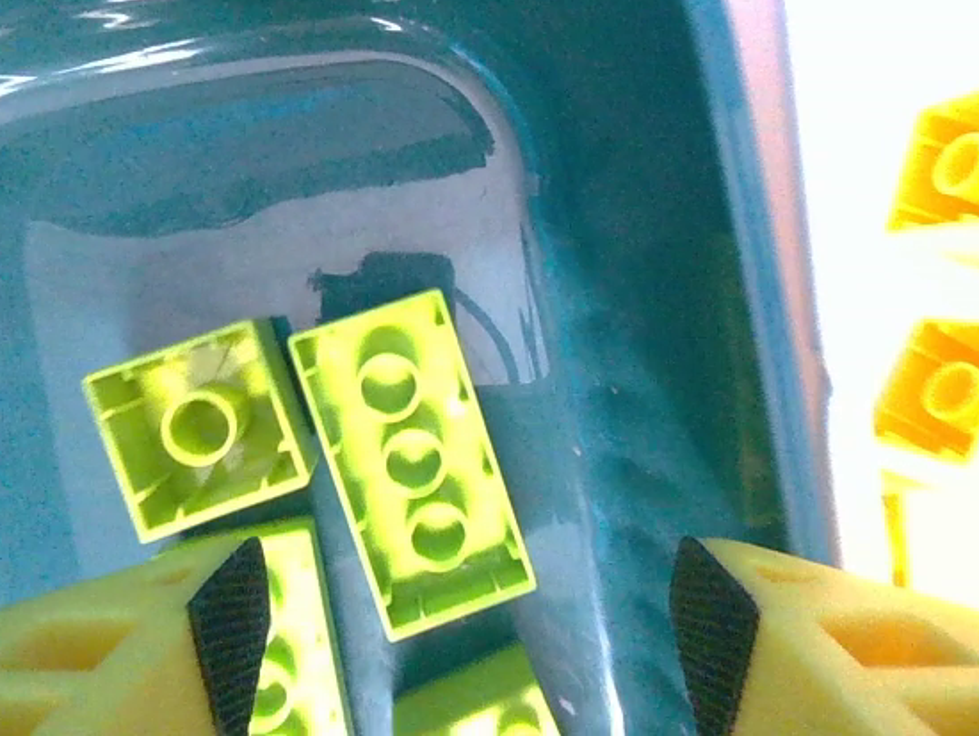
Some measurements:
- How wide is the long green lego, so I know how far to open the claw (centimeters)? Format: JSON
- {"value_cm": 3.2}
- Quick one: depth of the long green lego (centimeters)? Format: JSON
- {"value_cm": 14.1}
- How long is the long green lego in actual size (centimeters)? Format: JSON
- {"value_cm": 6.4}
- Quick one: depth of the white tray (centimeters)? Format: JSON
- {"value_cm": 15.8}
